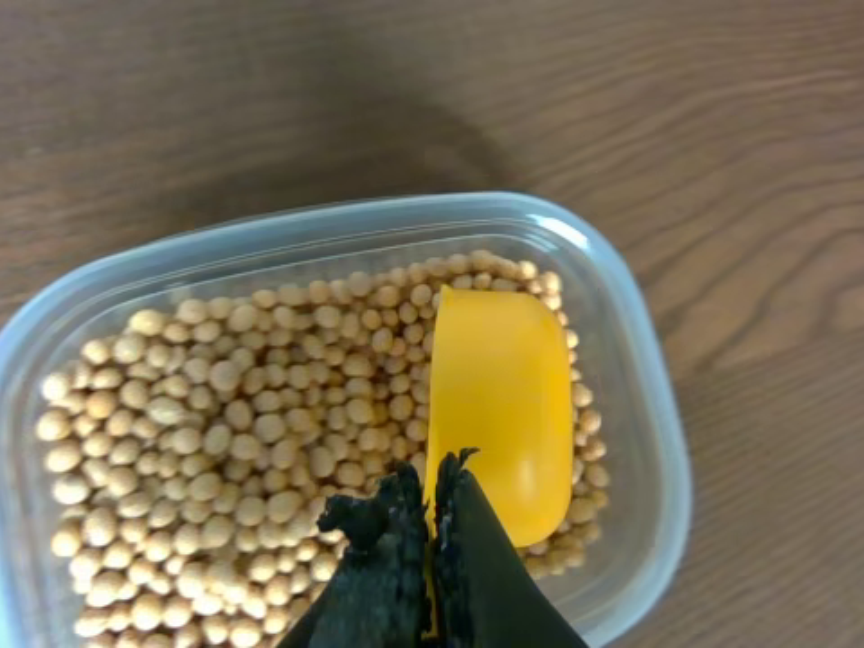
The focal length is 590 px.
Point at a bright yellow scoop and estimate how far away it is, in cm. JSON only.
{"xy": [499, 393], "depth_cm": 12.7}
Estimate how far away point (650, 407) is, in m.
0.155
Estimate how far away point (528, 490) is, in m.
0.124
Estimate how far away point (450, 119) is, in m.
0.234
